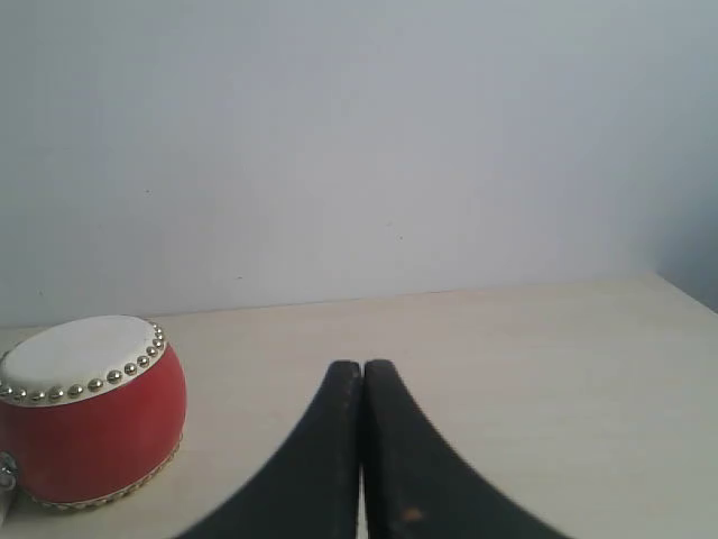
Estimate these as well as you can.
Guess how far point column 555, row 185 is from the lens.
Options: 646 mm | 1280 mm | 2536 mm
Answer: 646 mm
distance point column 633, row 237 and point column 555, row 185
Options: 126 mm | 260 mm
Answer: 126 mm
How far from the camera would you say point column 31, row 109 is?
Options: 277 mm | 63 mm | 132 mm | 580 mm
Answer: 580 mm
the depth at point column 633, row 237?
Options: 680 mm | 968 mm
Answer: 680 mm
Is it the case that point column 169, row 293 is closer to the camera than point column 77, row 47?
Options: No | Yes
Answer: No
